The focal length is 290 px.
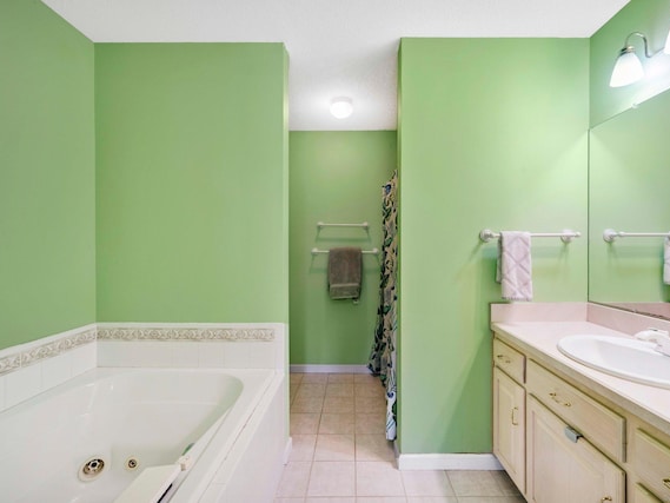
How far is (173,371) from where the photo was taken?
1.58 meters

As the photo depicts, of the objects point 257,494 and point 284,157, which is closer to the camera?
point 257,494

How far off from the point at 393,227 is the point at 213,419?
1570 millimetres

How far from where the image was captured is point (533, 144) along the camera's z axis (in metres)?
1.56

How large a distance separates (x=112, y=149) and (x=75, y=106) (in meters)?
0.23

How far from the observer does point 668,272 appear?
1173 mm

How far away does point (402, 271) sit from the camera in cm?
160

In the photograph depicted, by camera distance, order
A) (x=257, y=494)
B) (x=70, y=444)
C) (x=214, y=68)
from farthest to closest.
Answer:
(x=214, y=68), (x=70, y=444), (x=257, y=494)

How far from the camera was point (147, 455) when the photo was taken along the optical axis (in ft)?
4.57

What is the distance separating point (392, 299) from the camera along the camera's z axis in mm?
2191

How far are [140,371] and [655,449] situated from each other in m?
2.05

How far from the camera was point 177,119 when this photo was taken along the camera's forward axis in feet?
5.42

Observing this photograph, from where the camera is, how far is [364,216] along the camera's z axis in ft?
9.32

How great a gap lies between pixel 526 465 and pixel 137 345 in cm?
203

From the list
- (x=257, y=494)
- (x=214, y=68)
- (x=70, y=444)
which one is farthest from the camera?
(x=214, y=68)

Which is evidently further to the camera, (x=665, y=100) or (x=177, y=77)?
(x=177, y=77)

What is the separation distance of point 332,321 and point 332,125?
6.10 feet

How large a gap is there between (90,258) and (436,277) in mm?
1882

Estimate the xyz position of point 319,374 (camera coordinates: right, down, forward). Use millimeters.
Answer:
(-136, 1190, 2849)

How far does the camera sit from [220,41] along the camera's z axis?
1.64 m

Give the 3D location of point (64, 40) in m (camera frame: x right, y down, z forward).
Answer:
(-1.32, -1.03, 1.50)

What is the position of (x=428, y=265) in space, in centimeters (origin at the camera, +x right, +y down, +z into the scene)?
(52, 8, 159)

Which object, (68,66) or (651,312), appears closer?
(651,312)
